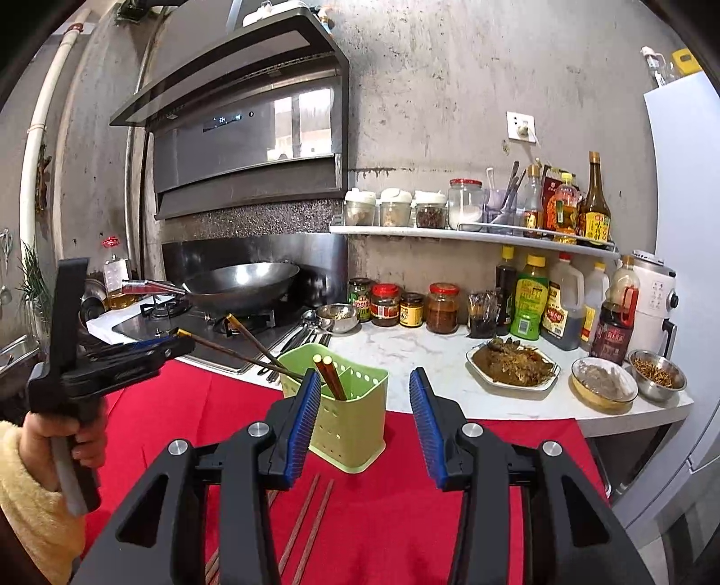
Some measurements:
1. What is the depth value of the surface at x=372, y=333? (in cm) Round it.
77 cm.
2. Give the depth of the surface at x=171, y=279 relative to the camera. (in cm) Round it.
110 cm.
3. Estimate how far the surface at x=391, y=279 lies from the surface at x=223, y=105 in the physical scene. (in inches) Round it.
34 in.
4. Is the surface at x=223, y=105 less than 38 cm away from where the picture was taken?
No.
